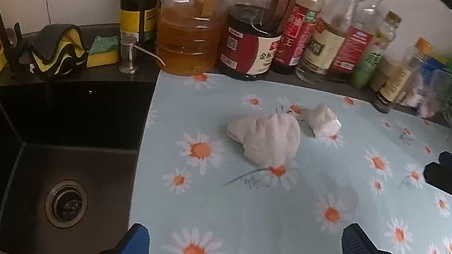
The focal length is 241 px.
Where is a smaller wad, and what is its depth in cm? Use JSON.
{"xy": [324, 121], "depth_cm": 35.7}
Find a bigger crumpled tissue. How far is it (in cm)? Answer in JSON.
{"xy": [269, 140], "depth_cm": 28.5}
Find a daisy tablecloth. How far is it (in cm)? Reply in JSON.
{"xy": [285, 211], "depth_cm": 29.2}
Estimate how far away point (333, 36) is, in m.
0.363
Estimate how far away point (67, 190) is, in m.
0.412
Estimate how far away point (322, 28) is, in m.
0.364
